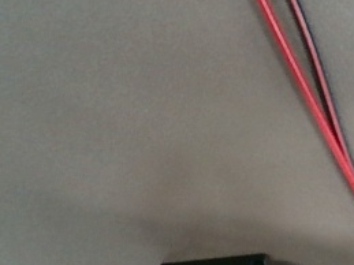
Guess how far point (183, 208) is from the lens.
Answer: 15.3 cm
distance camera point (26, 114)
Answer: 15.0 cm
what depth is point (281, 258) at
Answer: 15.4 cm
